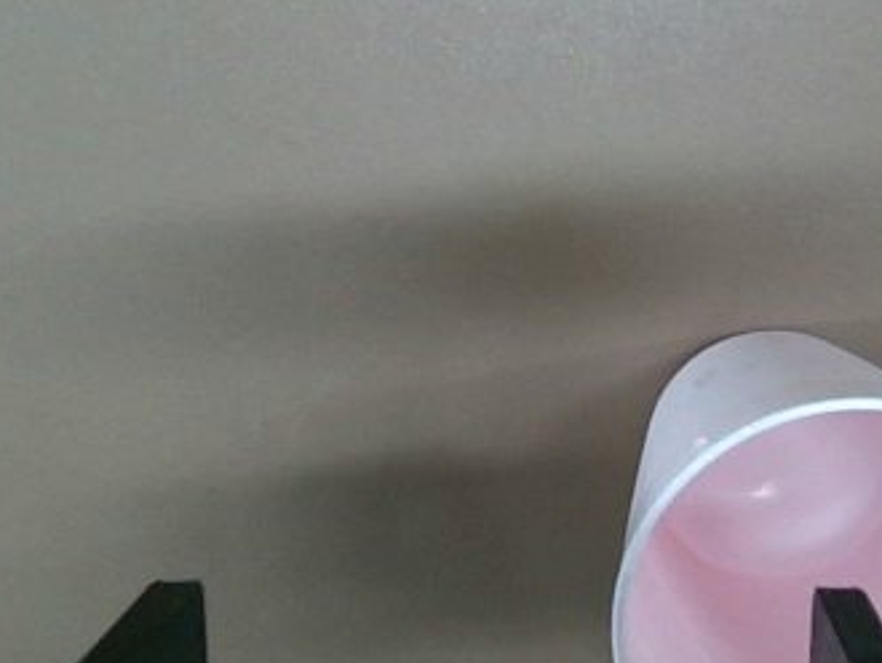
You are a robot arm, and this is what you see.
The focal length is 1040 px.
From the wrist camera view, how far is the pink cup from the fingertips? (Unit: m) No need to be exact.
~0.10 m

